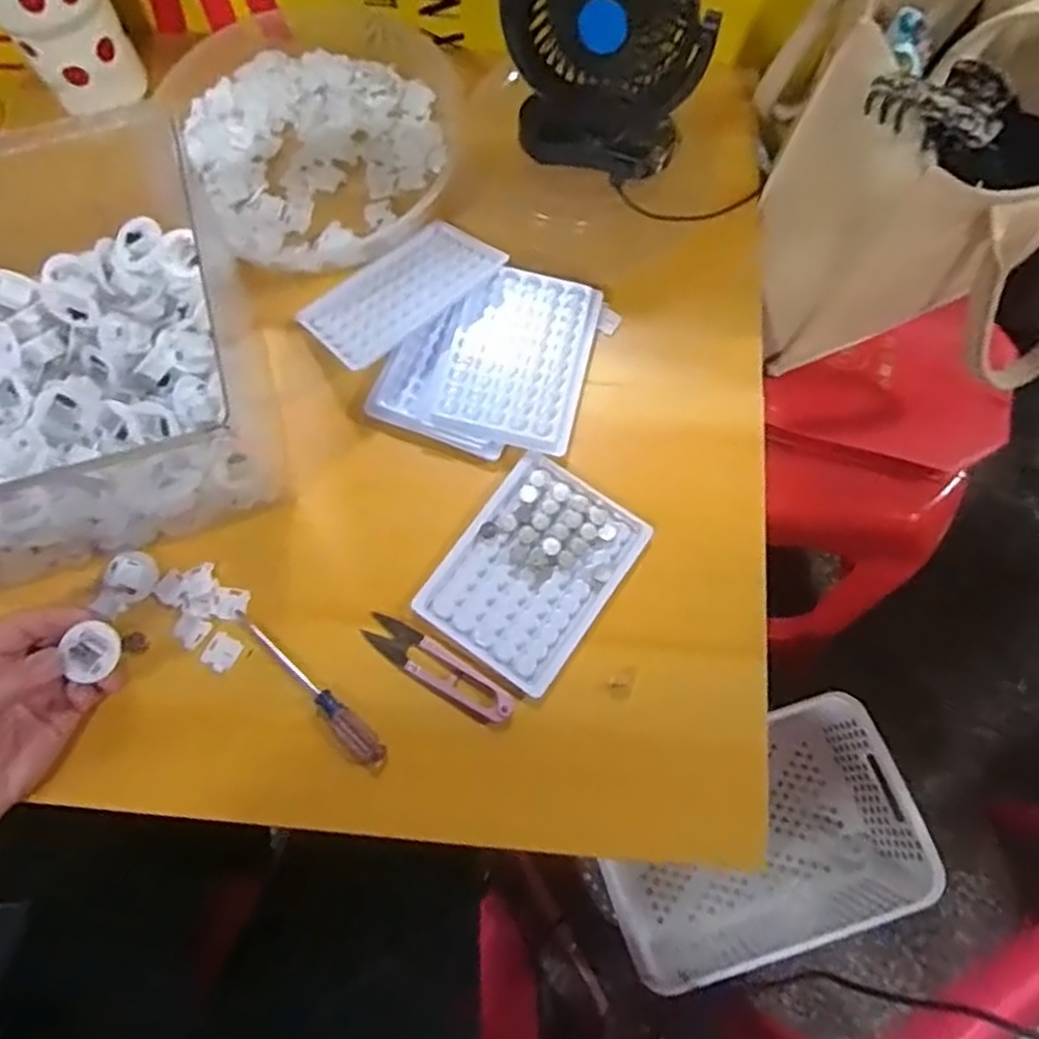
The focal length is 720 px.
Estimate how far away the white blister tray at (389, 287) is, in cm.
50.2
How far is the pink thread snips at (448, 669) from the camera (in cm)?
43.7
